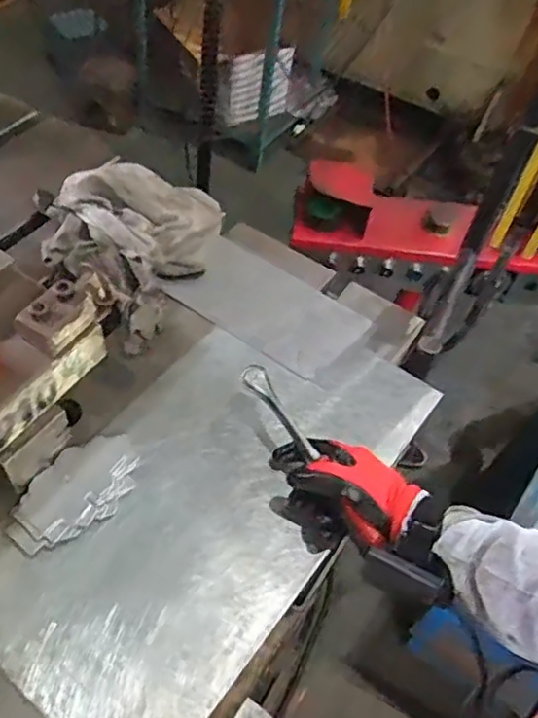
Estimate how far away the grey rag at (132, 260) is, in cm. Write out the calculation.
Opposite edges: (67, 175), (197, 276)
True size: about 20.9 cm
Size in pixels = sqrt((197 - 67)^2 + (276 - 175)^2) = 165 px
Focal length: about 640 px
Depth = focal length * true size / size in pixels = 640 * 20.9 / 165 = 81.1 cm
